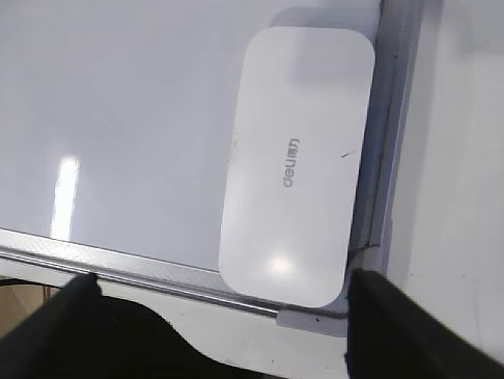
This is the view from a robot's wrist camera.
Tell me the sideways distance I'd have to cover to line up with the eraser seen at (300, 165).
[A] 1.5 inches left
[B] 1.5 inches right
B
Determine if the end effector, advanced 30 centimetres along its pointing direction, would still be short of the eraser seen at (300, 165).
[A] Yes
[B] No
B
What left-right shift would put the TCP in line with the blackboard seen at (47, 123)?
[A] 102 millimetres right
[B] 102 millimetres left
B
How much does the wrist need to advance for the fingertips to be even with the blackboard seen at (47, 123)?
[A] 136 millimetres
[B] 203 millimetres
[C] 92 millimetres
B
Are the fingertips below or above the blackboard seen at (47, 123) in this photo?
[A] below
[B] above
A
